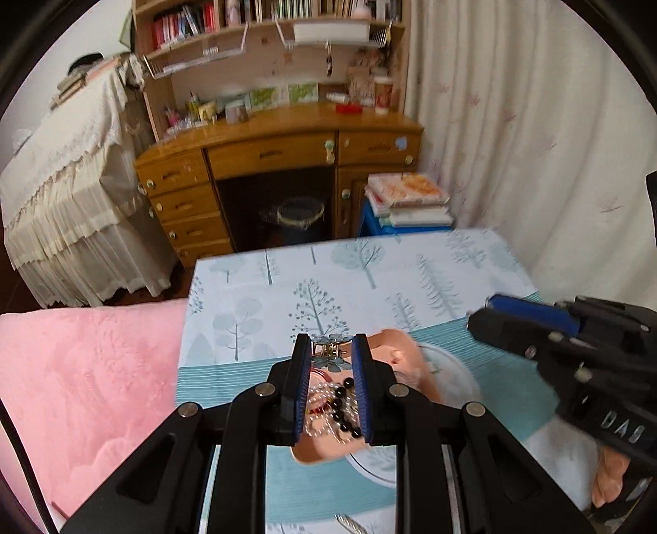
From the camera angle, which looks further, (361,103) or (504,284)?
(361,103)

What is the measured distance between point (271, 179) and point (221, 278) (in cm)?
93.7

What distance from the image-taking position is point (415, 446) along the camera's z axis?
0.175 ft

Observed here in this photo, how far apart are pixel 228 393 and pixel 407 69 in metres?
1.27

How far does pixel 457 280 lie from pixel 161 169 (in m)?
1.07

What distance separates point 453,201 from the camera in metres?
0.83

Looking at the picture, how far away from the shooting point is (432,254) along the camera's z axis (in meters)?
0.46

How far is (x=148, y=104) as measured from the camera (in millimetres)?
729

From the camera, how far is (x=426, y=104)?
77.5 cm

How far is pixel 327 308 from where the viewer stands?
0.39 m

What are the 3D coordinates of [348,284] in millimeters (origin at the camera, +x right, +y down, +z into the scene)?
(35, 10, 415)

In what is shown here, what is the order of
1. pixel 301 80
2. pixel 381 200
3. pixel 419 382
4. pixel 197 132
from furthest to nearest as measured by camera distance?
pixel 301 80
pixel 197 132
pixel 381 200
pixel 419 382

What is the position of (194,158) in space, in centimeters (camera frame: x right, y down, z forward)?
(-50.7, -45.9, 79.3)

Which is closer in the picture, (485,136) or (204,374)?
(204,374)

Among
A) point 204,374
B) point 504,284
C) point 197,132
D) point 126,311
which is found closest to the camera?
point 204,374

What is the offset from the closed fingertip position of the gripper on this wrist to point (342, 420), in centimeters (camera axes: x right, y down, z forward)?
(1.9, 13.4, 13.6)

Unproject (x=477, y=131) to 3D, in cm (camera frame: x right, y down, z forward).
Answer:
(46.9, -45.7, 58.3)

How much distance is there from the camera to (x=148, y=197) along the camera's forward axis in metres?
0.86

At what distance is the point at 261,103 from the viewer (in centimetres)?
109.8

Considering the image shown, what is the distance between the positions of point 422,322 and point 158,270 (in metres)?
1.27

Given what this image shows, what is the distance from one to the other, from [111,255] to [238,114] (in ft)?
3.06

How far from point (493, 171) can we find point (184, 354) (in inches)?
34.40

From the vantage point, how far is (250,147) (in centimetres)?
81.5

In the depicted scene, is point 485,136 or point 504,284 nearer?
point 504,284

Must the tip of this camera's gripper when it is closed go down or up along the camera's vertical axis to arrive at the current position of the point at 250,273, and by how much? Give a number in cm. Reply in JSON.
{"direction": "up", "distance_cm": 4.3}

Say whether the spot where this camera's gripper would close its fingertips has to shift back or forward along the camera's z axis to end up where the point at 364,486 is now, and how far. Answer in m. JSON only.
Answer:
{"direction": "forward", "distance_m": 0.092}

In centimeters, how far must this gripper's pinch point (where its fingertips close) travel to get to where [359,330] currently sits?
23.9
